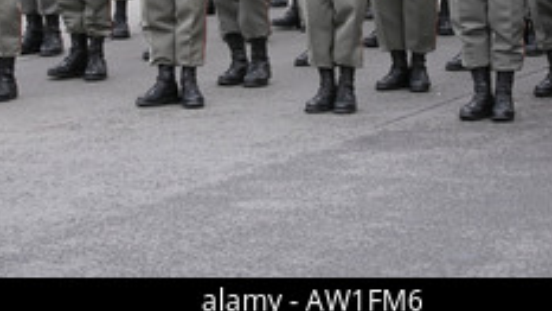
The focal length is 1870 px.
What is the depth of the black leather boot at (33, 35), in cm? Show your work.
Endpoints: (36, 14), (30, 55)
Real span ≈ 30.2 cm
Apparent span = √((36 - 30)² + (55 - 14)²) = 41 px
Distance = focal length × real span / apparent span = 1870 × 30.2 / 41 = 1377.4 cm
